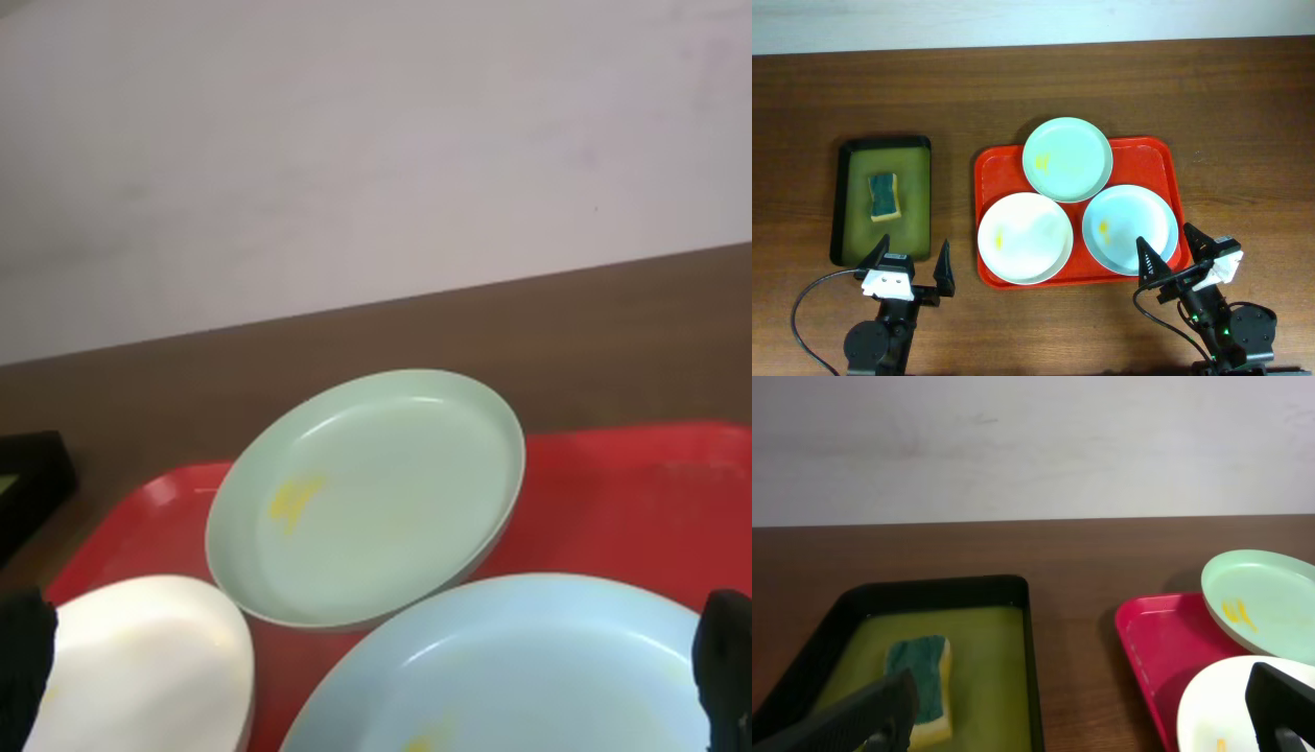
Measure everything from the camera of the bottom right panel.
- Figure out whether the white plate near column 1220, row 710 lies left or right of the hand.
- Right
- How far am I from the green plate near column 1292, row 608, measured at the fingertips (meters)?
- 0.395 m
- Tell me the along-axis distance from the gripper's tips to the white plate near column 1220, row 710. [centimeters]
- 12.8 cm
